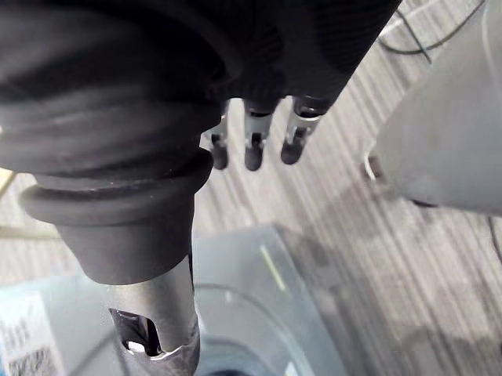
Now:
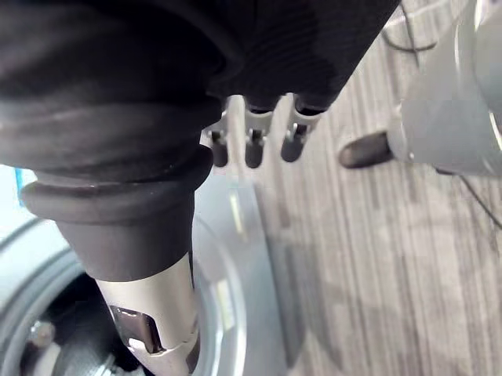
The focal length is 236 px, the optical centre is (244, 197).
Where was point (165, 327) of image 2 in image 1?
on the gripper
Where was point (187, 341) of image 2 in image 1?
on the gripper
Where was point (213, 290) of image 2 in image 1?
out of view
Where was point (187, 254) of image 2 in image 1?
on the gripper
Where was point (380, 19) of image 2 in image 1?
on the gripper
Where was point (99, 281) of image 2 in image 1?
on the gripper
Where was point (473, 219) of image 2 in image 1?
out of view
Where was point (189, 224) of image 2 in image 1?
on the gripper
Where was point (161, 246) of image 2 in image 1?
on the gripper
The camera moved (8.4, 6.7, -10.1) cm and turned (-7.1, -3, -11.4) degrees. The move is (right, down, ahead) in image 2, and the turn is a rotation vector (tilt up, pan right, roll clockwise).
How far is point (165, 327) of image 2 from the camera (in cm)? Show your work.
In image 1: it moves with the camera, so can't triangulate
Estimated depth ≈ 7.1 cm
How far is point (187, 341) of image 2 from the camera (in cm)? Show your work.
In image 1: it moves with the camera, so can't triangulate
Estimated depth ≈ 7.9 cm
